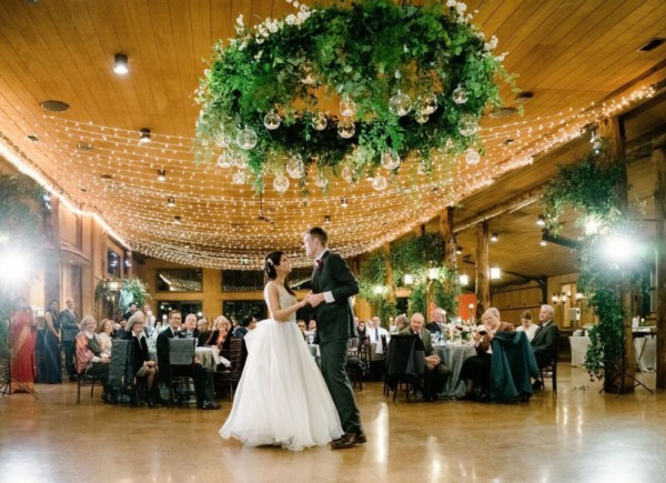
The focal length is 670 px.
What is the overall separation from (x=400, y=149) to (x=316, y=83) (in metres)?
0.88

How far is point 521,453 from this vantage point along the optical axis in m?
4.69

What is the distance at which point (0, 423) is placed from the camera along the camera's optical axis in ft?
21.3

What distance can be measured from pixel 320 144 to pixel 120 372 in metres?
4.65

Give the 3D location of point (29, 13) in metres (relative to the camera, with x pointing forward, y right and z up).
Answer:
(5.67, -2.58, 1.94)

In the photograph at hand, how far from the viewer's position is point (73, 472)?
13.9ft

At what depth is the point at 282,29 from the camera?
4070 millimetres

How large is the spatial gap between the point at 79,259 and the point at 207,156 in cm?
1058

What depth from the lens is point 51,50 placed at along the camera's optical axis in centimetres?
639

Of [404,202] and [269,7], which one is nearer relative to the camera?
[269,7]

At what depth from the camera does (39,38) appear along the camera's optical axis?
6.12 meters

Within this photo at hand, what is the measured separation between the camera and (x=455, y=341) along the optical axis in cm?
891

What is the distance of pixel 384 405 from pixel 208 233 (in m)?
10.4

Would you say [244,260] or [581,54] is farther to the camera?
[244,260]

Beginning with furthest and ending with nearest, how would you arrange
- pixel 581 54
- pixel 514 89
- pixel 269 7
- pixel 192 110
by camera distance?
1. pixel 192 110
2. pixel 581 54
3. pixel 269 7
4. pixel 514 89

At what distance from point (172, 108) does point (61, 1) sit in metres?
2.60

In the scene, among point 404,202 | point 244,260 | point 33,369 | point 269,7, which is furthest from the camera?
point 244,260

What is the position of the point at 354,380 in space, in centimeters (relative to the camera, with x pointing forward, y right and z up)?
(1065, 35, -222)

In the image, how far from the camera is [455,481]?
3910 mm

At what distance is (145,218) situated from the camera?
15336 millimetres

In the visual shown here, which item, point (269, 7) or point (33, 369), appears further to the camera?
point (33, 369)

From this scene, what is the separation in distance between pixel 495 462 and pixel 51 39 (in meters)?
5.25

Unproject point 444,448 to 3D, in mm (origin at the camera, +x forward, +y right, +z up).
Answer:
(4906, 822, -1520)
